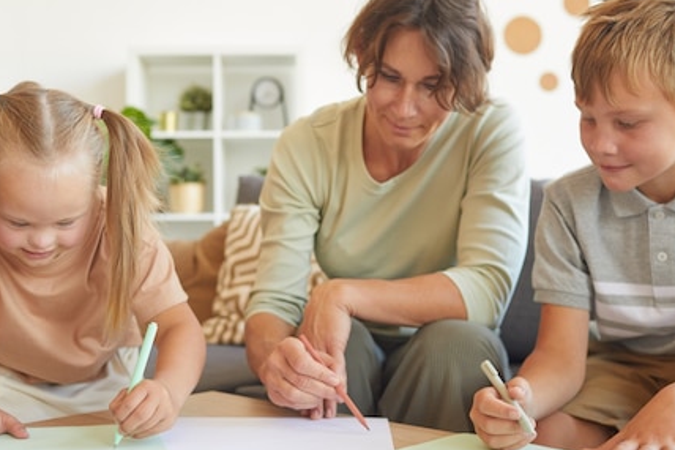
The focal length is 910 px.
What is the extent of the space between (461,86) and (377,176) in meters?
0.25

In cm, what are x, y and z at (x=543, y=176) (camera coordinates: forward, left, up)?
(418, -94, 22)

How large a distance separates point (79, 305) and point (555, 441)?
72 cm

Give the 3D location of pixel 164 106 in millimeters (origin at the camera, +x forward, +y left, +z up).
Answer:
(4132, 786, 538)

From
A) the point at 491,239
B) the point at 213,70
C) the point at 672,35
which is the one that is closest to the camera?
the point at 672,35

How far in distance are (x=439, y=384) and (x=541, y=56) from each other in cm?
324

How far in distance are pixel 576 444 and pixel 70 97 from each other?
2.76 ft

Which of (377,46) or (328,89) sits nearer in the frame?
(377,46)

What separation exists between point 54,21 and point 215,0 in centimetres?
75

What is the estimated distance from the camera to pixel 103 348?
1386mm

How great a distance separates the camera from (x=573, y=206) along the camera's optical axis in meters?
1.30

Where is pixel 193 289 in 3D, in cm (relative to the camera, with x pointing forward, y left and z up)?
(227, 36, -16)

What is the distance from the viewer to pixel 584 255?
127 cm

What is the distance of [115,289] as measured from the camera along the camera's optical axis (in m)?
1.28

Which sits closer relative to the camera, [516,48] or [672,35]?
[672,35]

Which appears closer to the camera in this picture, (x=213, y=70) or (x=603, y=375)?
(x=603, y=375)

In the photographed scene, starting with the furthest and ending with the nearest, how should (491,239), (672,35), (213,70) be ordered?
(213,70), (491,239), (672,35)

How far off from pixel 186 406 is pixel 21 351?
0.30 metres

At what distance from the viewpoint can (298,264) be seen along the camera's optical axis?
4.89ft

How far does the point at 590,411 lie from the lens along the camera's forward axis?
3.94 ft

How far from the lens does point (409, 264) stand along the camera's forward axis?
1507mm

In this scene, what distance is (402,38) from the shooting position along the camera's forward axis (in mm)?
1342

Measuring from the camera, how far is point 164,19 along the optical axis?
4.17 meters
